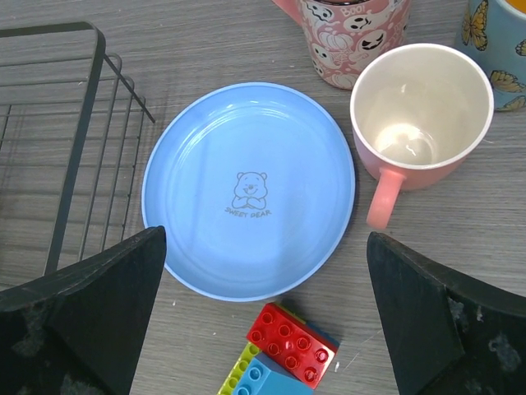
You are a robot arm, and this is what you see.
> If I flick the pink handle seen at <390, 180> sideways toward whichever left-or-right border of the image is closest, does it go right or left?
right
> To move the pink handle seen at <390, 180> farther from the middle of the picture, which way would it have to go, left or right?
right
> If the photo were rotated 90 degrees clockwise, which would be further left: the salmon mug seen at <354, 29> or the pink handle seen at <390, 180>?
the pink handle
